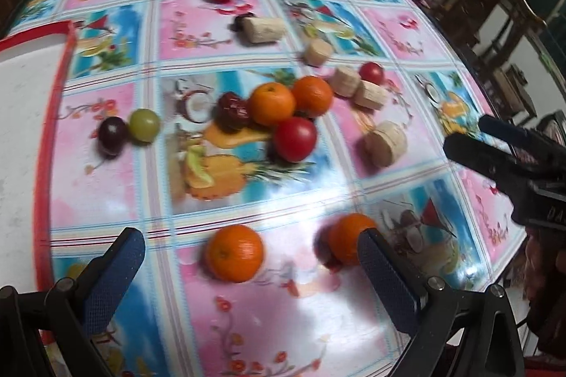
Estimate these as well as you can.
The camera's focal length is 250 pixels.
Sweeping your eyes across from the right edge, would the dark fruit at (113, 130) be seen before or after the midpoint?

after

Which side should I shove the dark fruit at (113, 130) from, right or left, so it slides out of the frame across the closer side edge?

right

